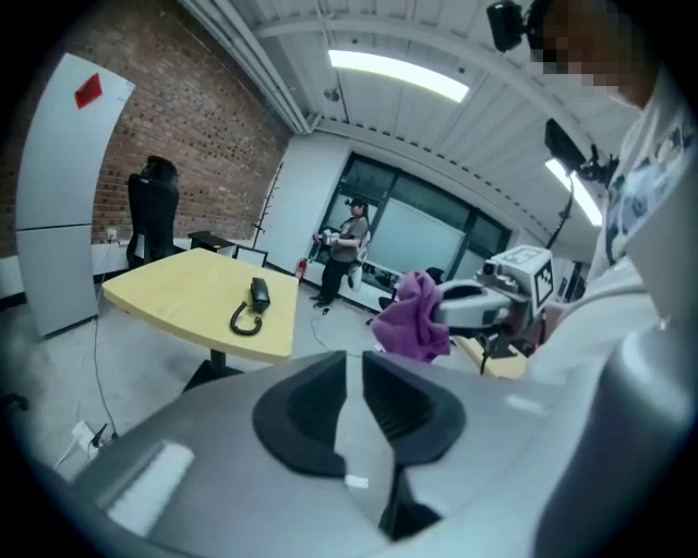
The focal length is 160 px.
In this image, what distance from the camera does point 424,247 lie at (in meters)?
2.734

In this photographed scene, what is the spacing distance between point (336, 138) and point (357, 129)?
39.2cm

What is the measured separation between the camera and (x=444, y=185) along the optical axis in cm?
243.3

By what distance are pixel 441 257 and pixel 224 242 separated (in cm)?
325.2

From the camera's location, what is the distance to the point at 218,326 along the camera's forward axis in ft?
1.076

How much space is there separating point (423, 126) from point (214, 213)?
2964 mm

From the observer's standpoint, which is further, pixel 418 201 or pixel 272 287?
pixel 418 201

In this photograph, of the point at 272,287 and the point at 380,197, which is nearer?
the point at 272,287

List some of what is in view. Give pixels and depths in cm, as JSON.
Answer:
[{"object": "cloth", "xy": [413, 317], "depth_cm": 16.6}]

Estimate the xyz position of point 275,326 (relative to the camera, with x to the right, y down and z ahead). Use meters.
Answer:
(-0.217, 0.150, 0.429)

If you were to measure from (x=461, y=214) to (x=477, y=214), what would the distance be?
299mm

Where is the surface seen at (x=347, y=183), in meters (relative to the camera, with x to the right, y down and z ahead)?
(-0.088, -1.584, 2.703)

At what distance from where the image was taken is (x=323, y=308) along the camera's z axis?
224.1 cm

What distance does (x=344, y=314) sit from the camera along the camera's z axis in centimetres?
234.8

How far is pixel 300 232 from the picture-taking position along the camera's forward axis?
268.0cm

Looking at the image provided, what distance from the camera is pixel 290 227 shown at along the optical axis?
105.36 inches

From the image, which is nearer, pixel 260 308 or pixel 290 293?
pixel 260 308

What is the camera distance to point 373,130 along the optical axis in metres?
2.126
